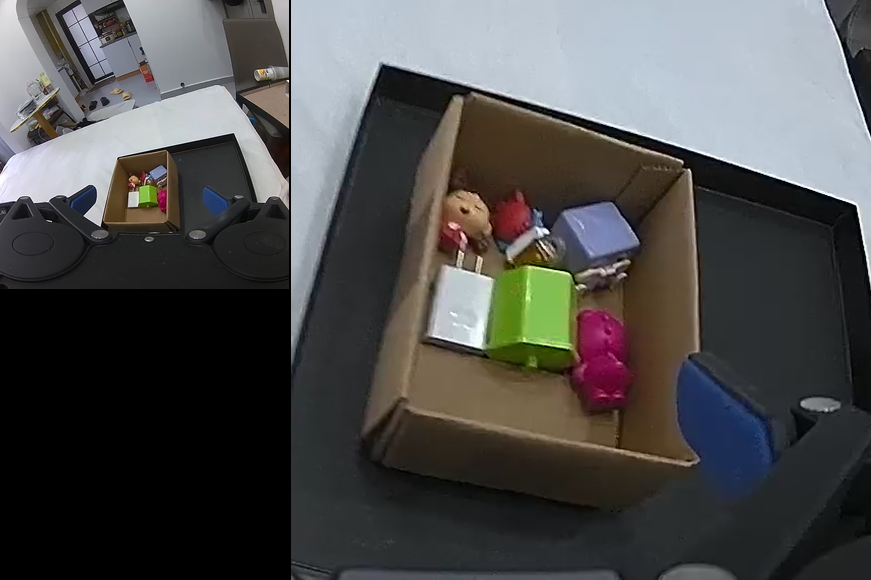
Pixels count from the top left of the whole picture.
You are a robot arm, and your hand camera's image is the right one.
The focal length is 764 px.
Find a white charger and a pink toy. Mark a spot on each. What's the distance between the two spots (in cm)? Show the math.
White charger: at (459, 314), depth ≈ 42.7 cm
Pink toy: at (601, 360), depth ≈ 42.5 cm
Offset in the image plane ≈ 8.6 cm
Depth offset = 42.7 - 42.5 = 0.2 cm
Straight-line distance = √(offset in the image plane² + depth offset²) = √(8.6² + 0.2²) = 8.6 cm
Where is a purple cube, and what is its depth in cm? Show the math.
Pixel: (595, 235)
Opposite edges: (560, 249), (627, 222)
Size in the image = √((627 - 560)² + (249 - 222)²) = 72 px
True size ≈ 4.5 cm
Distance from the camera = focal length × true size / size in the image = 764 × 4.5 / 72 = 47.8 cm
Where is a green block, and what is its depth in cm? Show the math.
Pixel: (534, 314)
Opposite edges: (530, 369), (534, 266)
Size in the image = √((534 - 530)² + (369 - 266)²) = 103 px
True size ≈ 5.8 cm
Distance from the camera = focal length × true size / size in the image = 764 × 5.8 / 103 = 43.0 cm
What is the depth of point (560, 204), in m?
0.49
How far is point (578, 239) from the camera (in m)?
0.45
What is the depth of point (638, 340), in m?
0.43
